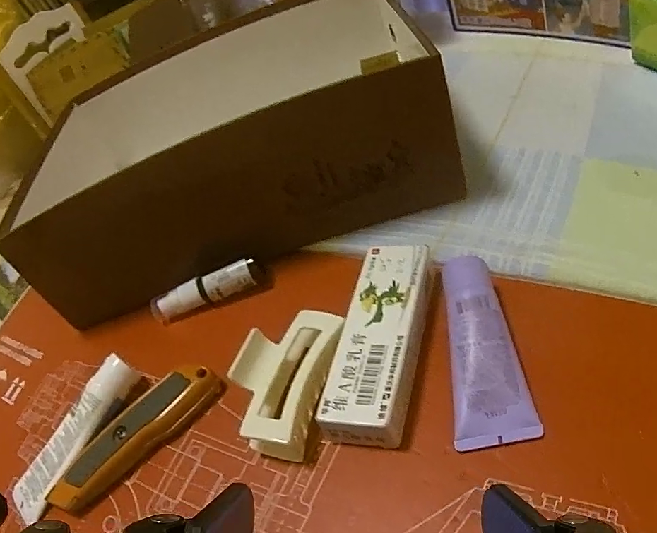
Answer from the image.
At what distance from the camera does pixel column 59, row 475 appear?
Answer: Maybe 30.4 centimeters.
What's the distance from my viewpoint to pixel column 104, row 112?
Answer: The camera is 53.4 centimeters from pixel column 104, row 112.
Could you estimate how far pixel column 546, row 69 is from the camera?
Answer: Depth: 48.0 centimeters.
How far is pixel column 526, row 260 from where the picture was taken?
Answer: Its depth is about 31.9 centimeters.
